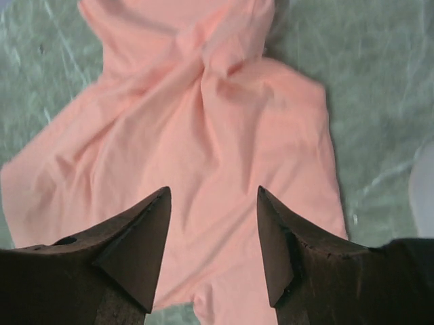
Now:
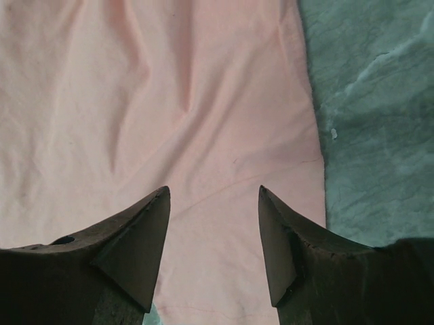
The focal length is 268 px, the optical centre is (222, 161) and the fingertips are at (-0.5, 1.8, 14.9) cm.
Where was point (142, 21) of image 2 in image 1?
[217, 130]
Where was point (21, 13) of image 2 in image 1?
[133, 123]
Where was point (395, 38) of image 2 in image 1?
[397, 159]
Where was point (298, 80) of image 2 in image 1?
[329, 181]
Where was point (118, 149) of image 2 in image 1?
[189, 215]
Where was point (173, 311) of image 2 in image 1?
out of view
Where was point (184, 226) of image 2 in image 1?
[237, 277]
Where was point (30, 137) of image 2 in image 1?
[121, 200]
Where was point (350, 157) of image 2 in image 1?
[367, 235]
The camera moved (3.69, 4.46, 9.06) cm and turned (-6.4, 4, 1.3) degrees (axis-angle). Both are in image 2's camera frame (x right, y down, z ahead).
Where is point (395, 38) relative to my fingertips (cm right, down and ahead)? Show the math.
Match in image 1: (397, 159)
Lens distortion: small
Without the rotation = (397, 159) rotated by (6.4, -4, -1.3) degrees = (372, 126)
Shift in y = 126 − 38 = 88 px
Pixels from centre = 126 − 161 = -35 px
Depth = (focal length × move down − pixels from centre × move ahead) ÷ shift = (268 × 4.46 − (-35) × 9.06) ÷ 88 = (1195.28 − (-317.1)) ÷ 88 = 1512.38 ÷ 88 = 17.2 cm
Right of the camera ≈ 11.2 cm
Down from the camera ≈ -8.1 cm
From the fingertips = (right, down, depth) − fingertips = (11.2, -8.1, 17.2) − (-0.5, 1.8, 14.9) = (11.7, -9.9, 2.3) cm
Would the fingertips close on that exact spot? no
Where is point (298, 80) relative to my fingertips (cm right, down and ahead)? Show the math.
Match in image 1: (329, 181)
Lens distortion: small
Without the rotation = (329, 181) rotated by (6.4, -4, -1.3) degrees = (308, 149)
Shift in y = 149 − 80 = 69 px
Pixels from centre = 149 − 161 = -12 px
Depth = (focal length × move down − pixels from centre × move ahead) ÷ shift = (268 × 4.46 − (-12) × 9.06) ÷ 69 = (1195.28 − (-108.72)) ÷ 69 = 1304 ÷ 69 = 18.9 cm
Right of the camera = (x − centre x) × depth ÷ focal length = (298 − 222) × 18.9 ÷ 268 = 5.4 cm
Down from the camera = (y − centre y) × depth ÷ focal length = (80 − 161) × 18.9 ÷ 268 = -5.7 cm
From the fingertips = (right, down, depth) − fingertips = (5.4, -5.7, 18.9) − (-0.5, 1.8, 14.9) = (5.9, -7.5, 4.0) cm
Would the fingertips close on that exact spot? no
